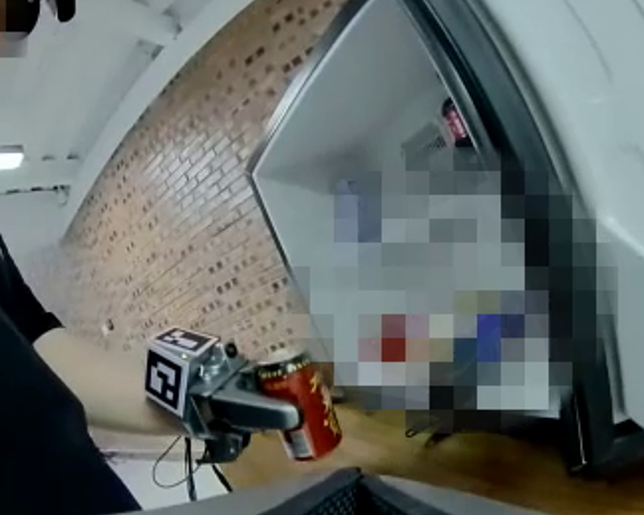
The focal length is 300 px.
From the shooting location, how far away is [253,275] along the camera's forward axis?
159.4cm

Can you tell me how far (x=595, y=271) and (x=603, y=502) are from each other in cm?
19.9

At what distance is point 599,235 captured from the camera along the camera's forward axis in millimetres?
138

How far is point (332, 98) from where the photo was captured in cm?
39.4

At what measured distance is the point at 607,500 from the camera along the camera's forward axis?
0.411ft

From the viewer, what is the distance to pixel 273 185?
0.549m

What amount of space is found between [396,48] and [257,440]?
74.2 cm

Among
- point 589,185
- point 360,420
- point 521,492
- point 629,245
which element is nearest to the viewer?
point 629,245

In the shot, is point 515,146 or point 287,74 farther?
point 287,74

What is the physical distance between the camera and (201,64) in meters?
1.532

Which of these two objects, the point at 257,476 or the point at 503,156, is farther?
the point at 257,476

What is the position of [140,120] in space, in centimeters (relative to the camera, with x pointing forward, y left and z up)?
(183.6, 118.0, 92.2)

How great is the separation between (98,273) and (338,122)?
292.9cm

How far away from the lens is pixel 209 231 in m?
1.690

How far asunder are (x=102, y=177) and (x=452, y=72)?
2740mm

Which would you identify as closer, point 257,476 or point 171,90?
point 257,476

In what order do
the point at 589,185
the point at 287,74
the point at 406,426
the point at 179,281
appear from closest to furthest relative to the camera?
the point at 589,185, the point at 406,426, the point at 287,74, the point at 179,281

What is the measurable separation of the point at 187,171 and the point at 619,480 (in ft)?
6.472

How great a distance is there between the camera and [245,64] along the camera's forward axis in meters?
1.407

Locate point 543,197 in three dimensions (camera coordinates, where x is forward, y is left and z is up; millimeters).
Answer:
(153, -129, 41)

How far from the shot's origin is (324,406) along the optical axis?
27.5cm

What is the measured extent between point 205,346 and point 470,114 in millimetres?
316

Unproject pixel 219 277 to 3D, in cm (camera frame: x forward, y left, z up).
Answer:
(172.1, 59.0, -10.2)
